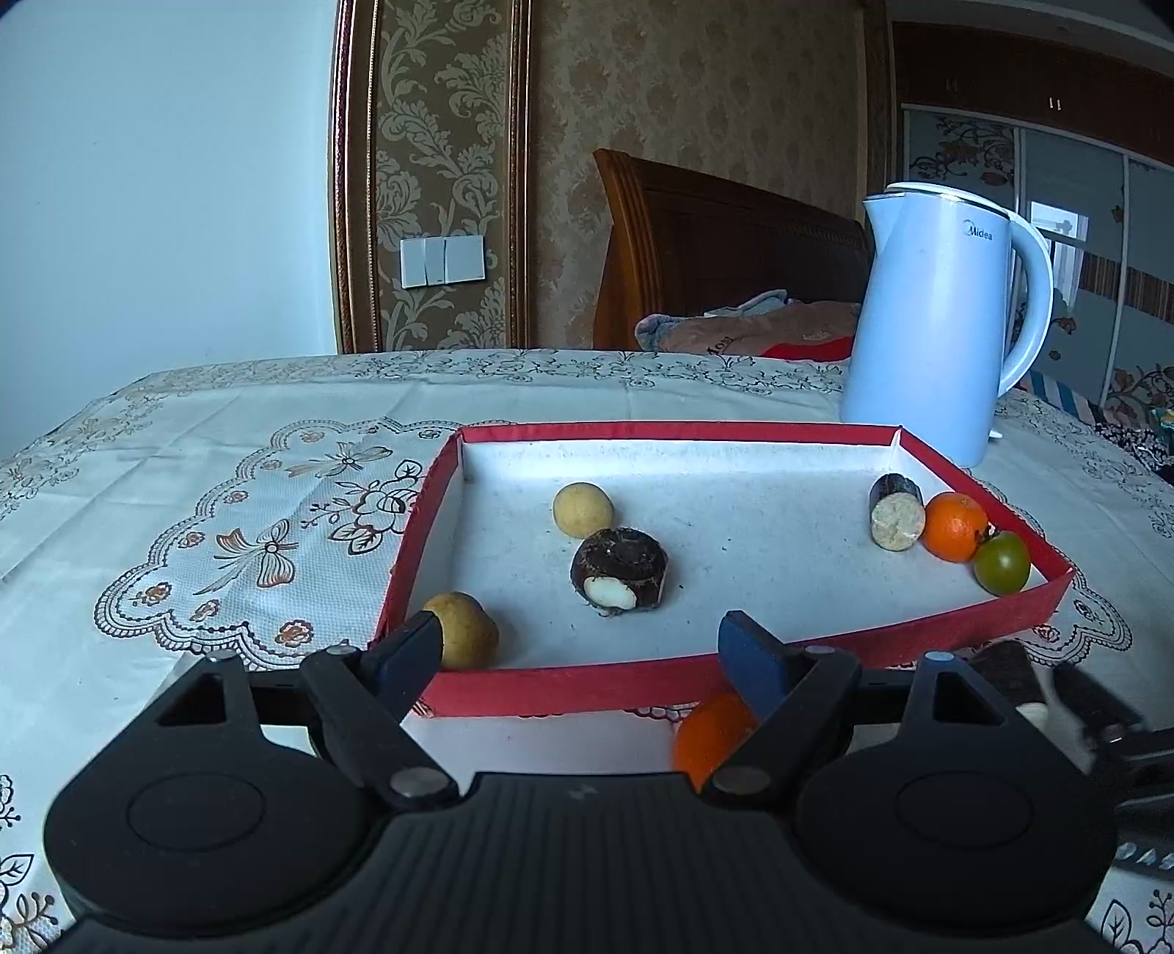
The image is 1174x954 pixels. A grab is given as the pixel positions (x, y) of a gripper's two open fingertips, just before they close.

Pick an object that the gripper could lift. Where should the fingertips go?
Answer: [[546, 580], [685, 591]]

